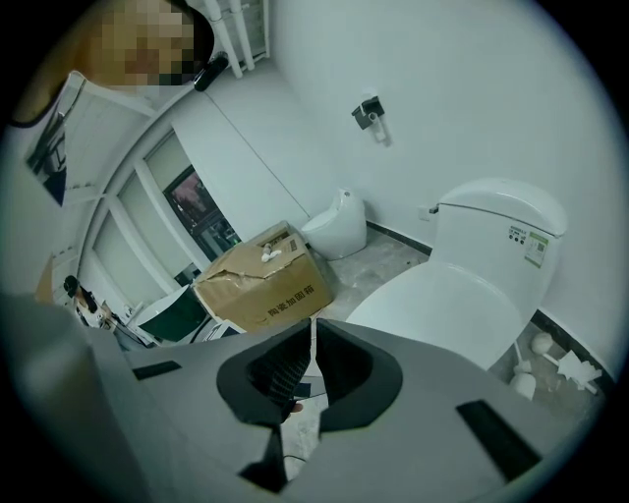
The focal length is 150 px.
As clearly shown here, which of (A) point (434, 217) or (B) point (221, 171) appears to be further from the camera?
(B) point (221, 171)

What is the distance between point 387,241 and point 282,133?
1725mm

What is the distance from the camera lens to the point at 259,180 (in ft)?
5.478

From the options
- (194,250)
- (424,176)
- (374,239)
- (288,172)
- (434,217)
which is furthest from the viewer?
(194,250)

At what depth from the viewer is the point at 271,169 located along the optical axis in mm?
1647

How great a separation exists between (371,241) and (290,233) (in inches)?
33.28

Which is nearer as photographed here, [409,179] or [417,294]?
[417,294]

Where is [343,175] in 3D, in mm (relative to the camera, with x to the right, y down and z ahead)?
(349, -888, 1680)

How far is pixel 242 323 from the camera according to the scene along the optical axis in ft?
3.098

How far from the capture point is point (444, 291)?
342 millimetres

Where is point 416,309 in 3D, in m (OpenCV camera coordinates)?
(0.289, 0.175, 0.358)

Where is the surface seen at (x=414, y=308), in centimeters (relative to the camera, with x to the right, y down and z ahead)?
(28.4, 17.3, 36.2)

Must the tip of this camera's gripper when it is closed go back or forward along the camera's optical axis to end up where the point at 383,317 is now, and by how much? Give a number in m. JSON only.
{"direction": "forward", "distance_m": 0.279}

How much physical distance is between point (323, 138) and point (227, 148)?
1173 mm

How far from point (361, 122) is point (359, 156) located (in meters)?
0.447

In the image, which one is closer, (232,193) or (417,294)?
(417,294)

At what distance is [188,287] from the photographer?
67.28 inches

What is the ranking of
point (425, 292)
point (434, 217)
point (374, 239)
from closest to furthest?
point (425, 292) < point (434, 217) < point (374, 239)

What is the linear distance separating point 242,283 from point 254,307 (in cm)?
18.6

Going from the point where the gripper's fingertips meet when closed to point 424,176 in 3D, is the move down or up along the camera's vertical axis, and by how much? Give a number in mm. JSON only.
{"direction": "up", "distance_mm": 453}

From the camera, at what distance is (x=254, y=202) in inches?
68.79

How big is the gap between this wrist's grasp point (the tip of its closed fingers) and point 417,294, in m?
0.420

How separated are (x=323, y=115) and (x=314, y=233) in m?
1.215

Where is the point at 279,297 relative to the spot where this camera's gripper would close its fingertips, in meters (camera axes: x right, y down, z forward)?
(-0.223, 0.267, 0.831)

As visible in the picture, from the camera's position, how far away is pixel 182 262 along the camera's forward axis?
77.92 inches

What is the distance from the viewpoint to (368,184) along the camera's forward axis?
129.0 cm

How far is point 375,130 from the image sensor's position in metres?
0.732
